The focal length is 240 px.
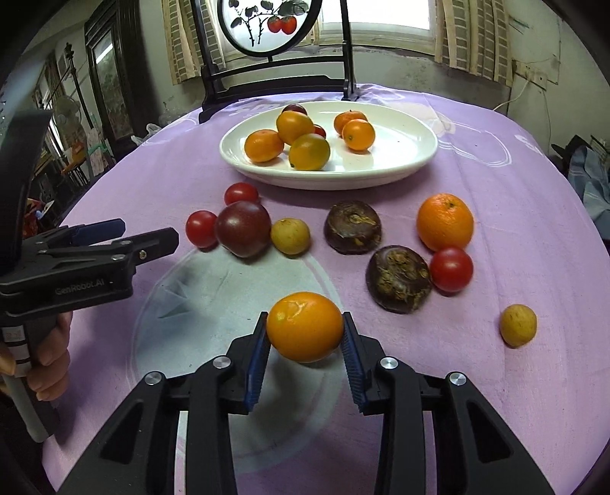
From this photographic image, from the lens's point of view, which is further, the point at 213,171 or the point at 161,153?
the point at 161,153

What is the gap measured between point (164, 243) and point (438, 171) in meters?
0.27

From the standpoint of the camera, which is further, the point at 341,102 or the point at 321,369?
the point at 341,102

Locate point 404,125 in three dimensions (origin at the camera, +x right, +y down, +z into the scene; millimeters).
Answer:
(135, -186, 267)

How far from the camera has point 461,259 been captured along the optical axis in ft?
0.40

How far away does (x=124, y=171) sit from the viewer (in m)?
0.33

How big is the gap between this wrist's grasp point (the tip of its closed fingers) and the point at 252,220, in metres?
0.08

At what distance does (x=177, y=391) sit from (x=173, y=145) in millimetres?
448

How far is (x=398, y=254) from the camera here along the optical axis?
131mm

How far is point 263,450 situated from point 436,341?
0.11 m

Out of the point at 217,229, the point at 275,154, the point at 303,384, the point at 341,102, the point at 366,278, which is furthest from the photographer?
the point at 341,102

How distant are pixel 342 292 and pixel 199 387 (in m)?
0.10

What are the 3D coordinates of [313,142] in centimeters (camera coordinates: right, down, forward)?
(0.7, -10.7, 19.5)

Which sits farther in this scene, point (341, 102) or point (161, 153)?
point (161, 153)

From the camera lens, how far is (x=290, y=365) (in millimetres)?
120

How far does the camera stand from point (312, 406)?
105 millimetres

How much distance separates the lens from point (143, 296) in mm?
158

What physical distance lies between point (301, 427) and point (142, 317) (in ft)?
0.46

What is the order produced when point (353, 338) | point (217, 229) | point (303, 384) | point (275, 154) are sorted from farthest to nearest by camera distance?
point (275, 154) > point (217, 229) > point (303, 384) > point (353, 338)

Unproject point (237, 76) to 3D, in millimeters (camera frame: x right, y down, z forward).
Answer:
(-366, -977, 931)

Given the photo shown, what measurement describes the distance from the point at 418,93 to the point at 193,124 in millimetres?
543

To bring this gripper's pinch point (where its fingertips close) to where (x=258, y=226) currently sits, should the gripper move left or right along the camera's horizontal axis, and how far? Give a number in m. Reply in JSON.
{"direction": "left", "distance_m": 0.033}

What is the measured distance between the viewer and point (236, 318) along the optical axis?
14.1 centimetres

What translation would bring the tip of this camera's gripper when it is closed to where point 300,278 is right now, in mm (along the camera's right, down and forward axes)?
(-5, -24, 26)

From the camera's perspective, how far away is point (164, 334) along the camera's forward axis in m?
0.14

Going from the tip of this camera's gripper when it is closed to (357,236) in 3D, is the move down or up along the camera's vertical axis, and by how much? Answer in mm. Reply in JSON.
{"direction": "up", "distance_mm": 52}

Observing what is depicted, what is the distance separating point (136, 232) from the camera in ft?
0.70
